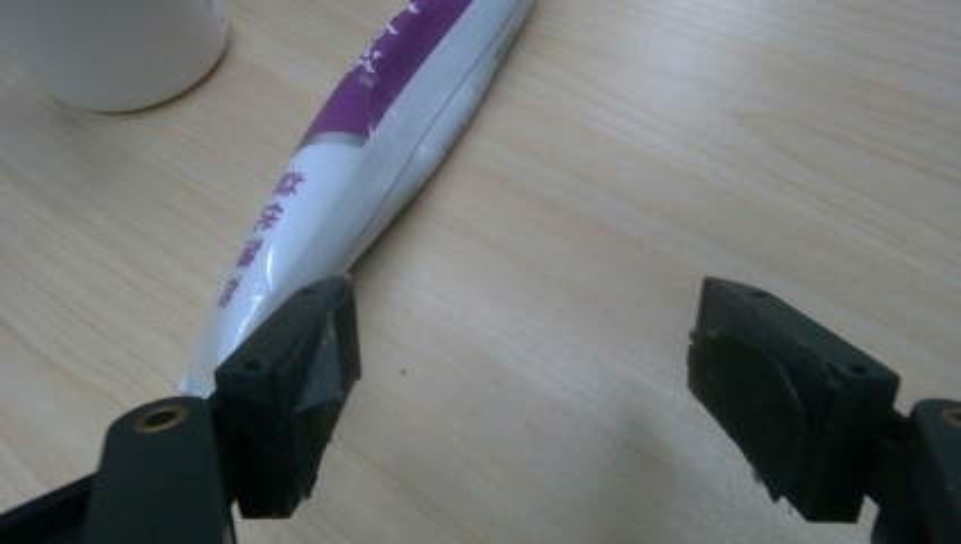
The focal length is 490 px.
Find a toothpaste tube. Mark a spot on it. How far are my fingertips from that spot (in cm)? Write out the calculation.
Where the fingertips would meet: pixel (518, 300), depth ≈ 11.2 cm
Toothpaste tube: pixel (388, 123), depth ≈ 14.1 cm
Ahead = object depth - fingertip depth = 14.1 - 11.2 = 2.9 cm
Right of the fingertips ≈ -3.5 cm
Down from the fingertips ≈ -4.9 cm
Total distance = √(ahead² + right² + down²) = √(2.9² + (-3.5)² + (-4.9)²) = 6.7 cm
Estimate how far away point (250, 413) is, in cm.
6.3
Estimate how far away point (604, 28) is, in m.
0.193
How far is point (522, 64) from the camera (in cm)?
18.5
